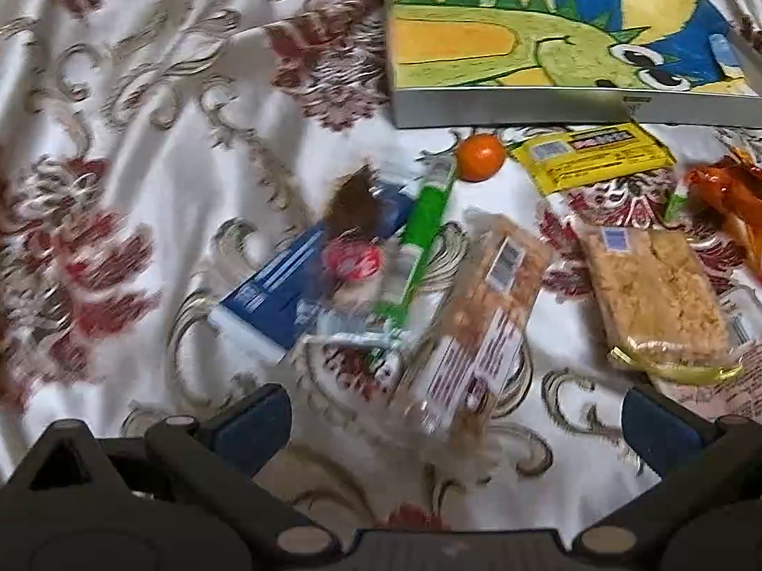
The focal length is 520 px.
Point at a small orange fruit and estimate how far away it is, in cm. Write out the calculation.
Position in the image: (479, 157)
Edge pixels: (456, 159), (507, 155)
Size in the image = √((507 - 456)² + (159 - 155)²) = 51 px
True size ≈ 3.3 cm
Distance from the camera = focal length · true size / size in the image = 520 · 3.3 / 51 = 33.6 cm
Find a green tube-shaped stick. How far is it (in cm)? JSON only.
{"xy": [422, 233], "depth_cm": 28.9}
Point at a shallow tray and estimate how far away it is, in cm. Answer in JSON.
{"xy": [564, 43], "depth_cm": 46.2}
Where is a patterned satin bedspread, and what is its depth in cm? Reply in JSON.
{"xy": [102, 72], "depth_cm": 33.4}
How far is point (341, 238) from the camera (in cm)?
27.0
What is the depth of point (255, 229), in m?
0.27
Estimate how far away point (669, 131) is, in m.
0.39
